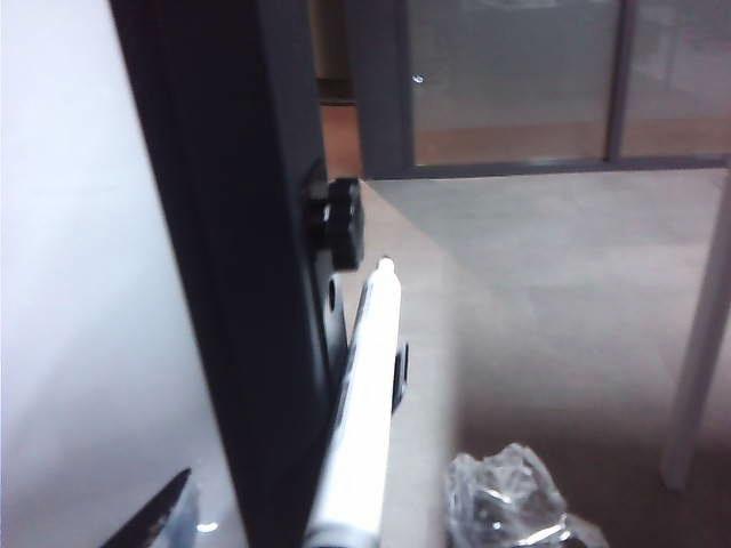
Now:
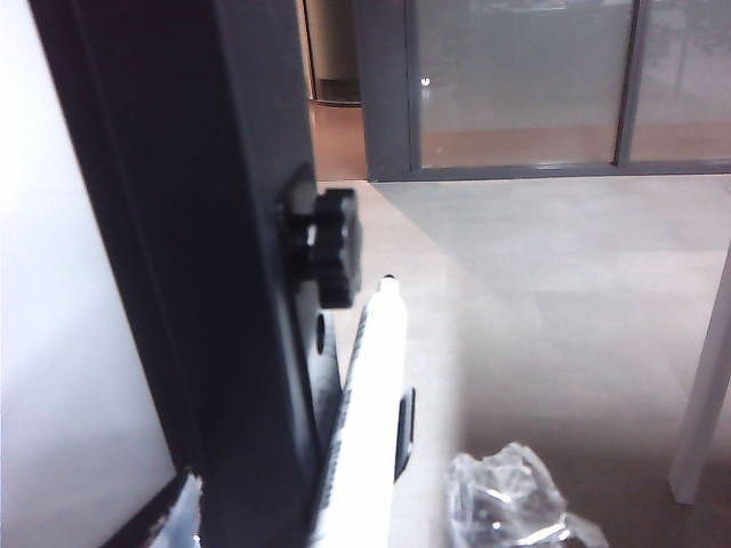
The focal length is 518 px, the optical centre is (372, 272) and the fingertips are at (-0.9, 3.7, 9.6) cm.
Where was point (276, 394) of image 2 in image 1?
[299, 337]
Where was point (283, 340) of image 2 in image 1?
[306, 296]
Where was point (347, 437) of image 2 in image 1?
[353, 380]
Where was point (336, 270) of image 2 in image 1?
[345, 240]
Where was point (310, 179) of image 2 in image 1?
[324, 170]
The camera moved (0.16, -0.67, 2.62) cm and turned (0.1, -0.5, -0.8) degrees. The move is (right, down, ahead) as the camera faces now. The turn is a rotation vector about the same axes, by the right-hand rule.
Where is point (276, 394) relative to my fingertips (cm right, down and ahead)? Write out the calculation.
Match in image 1: (299, 337)
Lens distortion: small
Corrected for the turn = (299, 337) rotated by (-0.1, 0.5, 0.8) degrees = (303, 337)
Disparity in y = 337 - 394 = -57 px
Pixels from centre = 337 - 272 = 65 px
Depth = (focal length * move down - pixels from centre * move ahead) / disparity = (518 * (-0.67) - 65 * 2.62) / (-57) = (-347.06 - 170.3) / (-57) = -517.36 / (-57) = 9.1 cm
Right of the camera = (x - centre x) * depth / focal length = (276 - 372) * 9.1 / 518 = -1.7 cm
Down from the camera = (y - centre y) * depth / focal length = (394 - 272) * 9.1 / 518 = 2.1 cm
From the fingertips = (right, down, depth) - fingertips = (-1.7, 2.1, 9.1) - (-0.9, 3.7, 9.6) = (-0.8, -1.6, -0.5) cm
Between the fingers? maybe
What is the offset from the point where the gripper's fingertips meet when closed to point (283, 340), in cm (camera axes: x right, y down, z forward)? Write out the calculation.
Match in image 1: (306, 296)
Lens distortion: small
Corrected for the turn = (306, 296) rotated by (-0.1, 0.5, 0.8) degrees = (310, 296)
Disparity in y = 296 - 340 = -44 px
Pixels from centre = 296 - 272 = 24 px
Depth = (focal length * move down - pixels from centre * move ahead) / disparity = (518 * (-0.67) - 24 * 2.62) / (-44) = (-347.06 - 62.88) / (-44) = -409.94 / (-44) = 9.3 cm
Right of the camera = (x - centre x) * depth / focal length = (283 - 372) * 9.3 / 518 = -1.6 cm
Down from the camera = (y - centre y) * depth / focal length = (340 - 272) * 9.3 / 518 = 1.2 cm
From the fingertips = (right, down, depth) - fingertips = (-1.6, 1.2, 9.3) - (-0.9, 3.7, 9.6) = (-0.7, -2.5, -0.3) cm
Between the fingers? no
